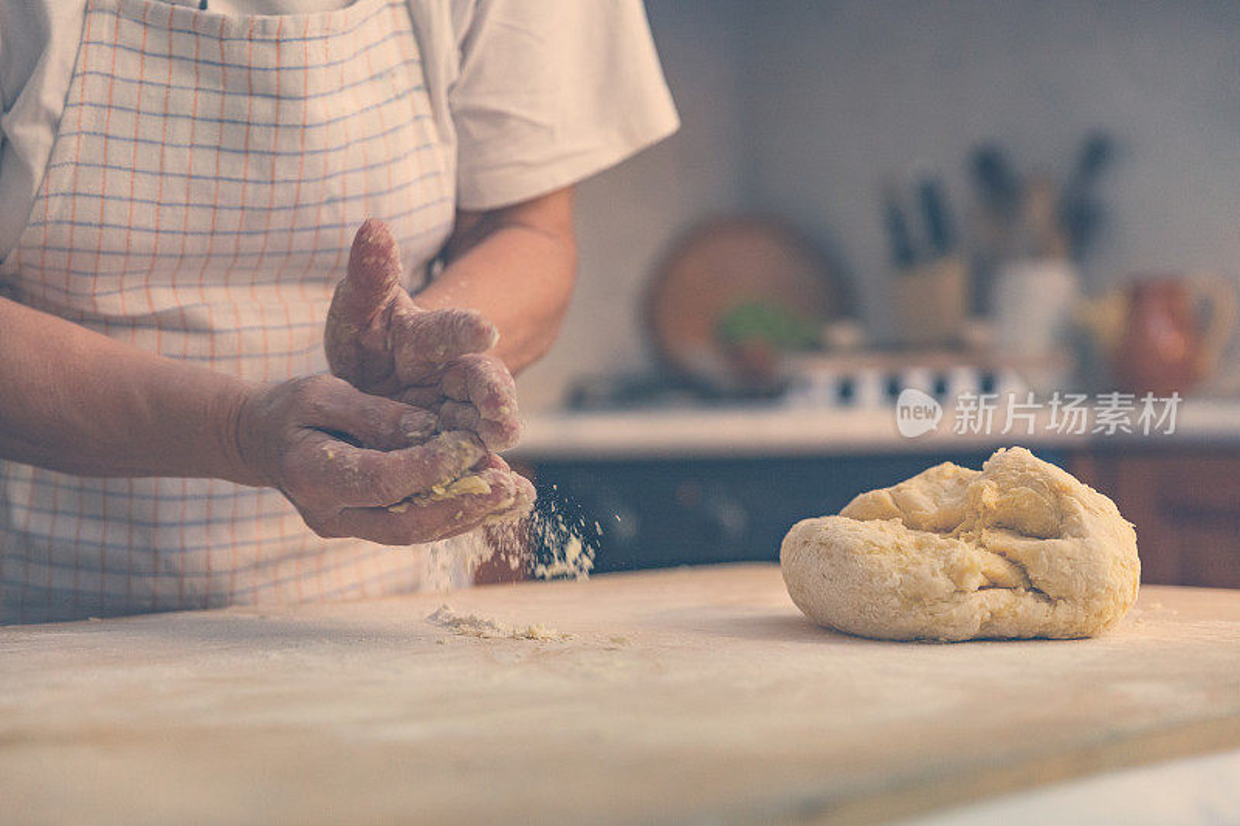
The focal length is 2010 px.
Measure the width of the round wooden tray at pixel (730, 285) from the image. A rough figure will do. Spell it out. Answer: Twenty-eight centimetres
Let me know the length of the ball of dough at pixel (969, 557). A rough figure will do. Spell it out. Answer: Twenty-three centimetres
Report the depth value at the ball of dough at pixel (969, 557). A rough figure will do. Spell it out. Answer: One hundred thirty centimetres
